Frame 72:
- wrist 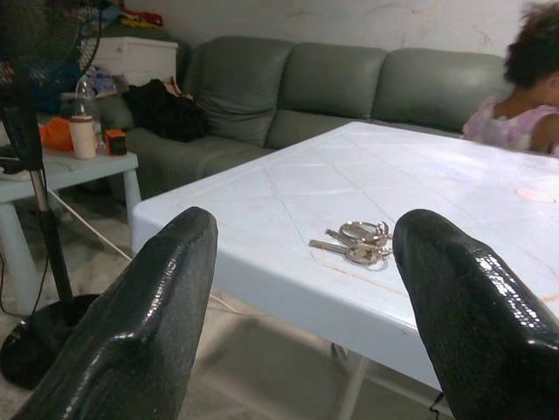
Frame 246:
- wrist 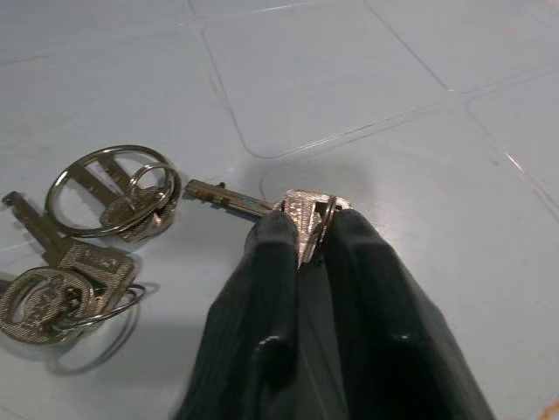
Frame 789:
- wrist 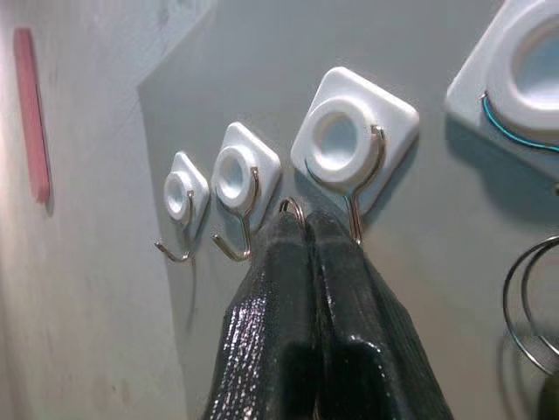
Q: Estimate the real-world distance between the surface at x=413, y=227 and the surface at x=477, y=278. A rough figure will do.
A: Around 2 cm.
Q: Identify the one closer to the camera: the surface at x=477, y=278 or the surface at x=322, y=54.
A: The surface at x=477, y=278, it seems.
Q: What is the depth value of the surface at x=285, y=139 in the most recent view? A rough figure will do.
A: Estimated at 15 cm.
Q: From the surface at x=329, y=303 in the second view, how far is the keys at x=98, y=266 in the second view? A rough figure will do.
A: My estimate is 7 cm.
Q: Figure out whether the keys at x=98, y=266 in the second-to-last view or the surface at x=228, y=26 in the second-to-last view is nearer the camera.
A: Going with the keys at x=98, y=266 in the second-to-last view.
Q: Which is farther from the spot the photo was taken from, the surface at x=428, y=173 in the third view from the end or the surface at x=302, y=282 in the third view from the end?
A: Farther: the surface at x=428, y=173 in the third view from the end
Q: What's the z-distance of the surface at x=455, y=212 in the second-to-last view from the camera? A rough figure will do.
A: Roughly 12 cm from the viewpoint.
